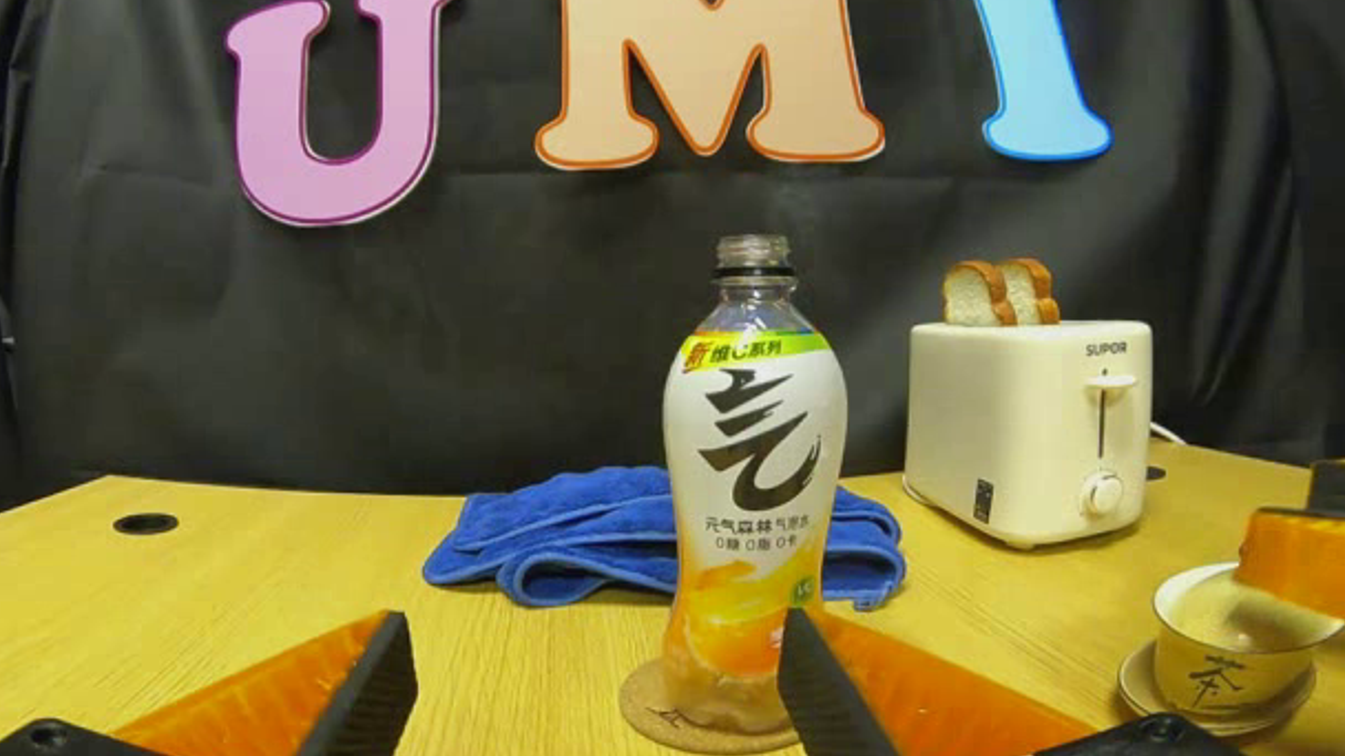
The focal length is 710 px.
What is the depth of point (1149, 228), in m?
0.67
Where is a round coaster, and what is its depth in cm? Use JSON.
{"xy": [647, 701], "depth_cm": 24.1}
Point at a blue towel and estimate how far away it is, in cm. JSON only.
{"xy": [567, 536], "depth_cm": 39.6}
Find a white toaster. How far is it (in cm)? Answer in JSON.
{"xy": [1029, 396], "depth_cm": 40.7}
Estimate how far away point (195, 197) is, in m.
0.75
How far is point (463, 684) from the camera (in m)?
0.26
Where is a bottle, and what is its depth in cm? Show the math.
Position in the image: (753, 392)
Edges: (672, 482), (835, 485)
Apparent size = √((835 - 672)² + (485 - 482)²) = 163 px
True size ≈ 5.4 cm
Distance = focal length · true size / apparent size = 710 · 5.4 / 163 = 23.5 cm
